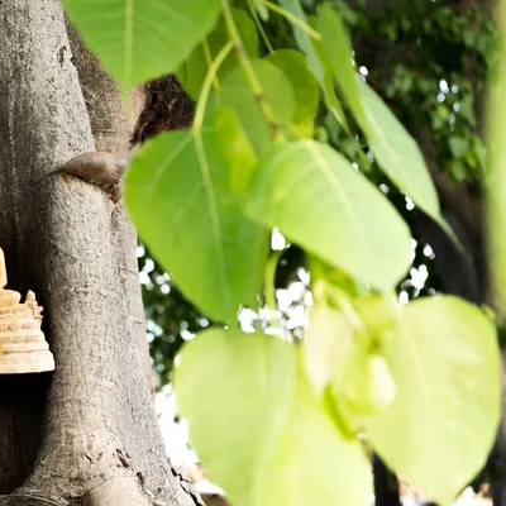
Let me know the depth of the green leaf at x=199, y=214. Round it.
Answer:
Maybe 102 centimeters.
Depth estimate for the spot at pixel x=151, y=33, please. Round it.
Answer:
Estimated at 104 centimeters.
Which has the larger depth value, the blurred green leaf at x=332, y=213 or the spot at pixel x=95, y=237?
Answer:
The spot at pixel x=95, y=237 is the more distant one.
For this image, determine the depth of the spot at pixel x=60, y=383. Round it.
Answer:
Somewhere near 262 centimeters.
how far away is the spot at pixel x=152, y=228 from the camera in this shot
Round it.
Answer:
101 centimeters.
